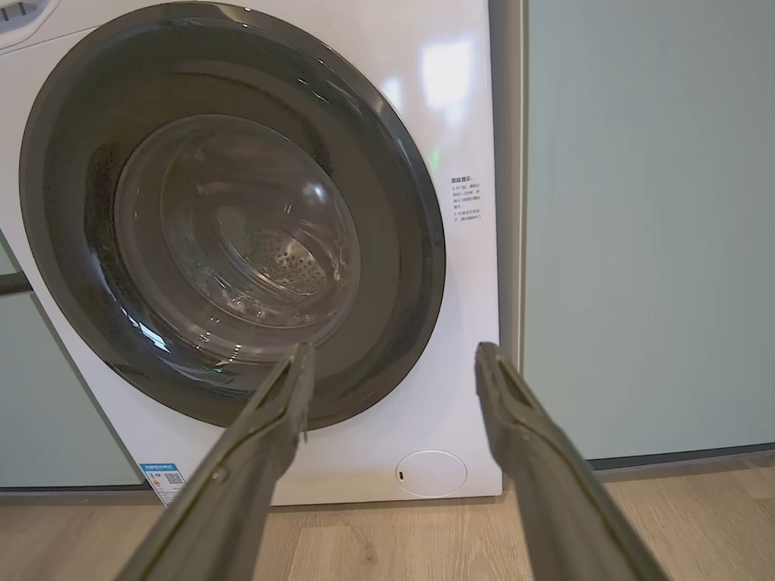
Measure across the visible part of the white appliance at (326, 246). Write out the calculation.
Real size ~ 60.7 cm
Edges: (15, 254), (495, 242)
Apparent size = sqrt((495 - 15)**2 + (254 - 242)**2) = 480 px
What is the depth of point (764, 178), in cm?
44.7
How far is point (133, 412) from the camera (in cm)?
60.6
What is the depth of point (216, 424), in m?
0.561
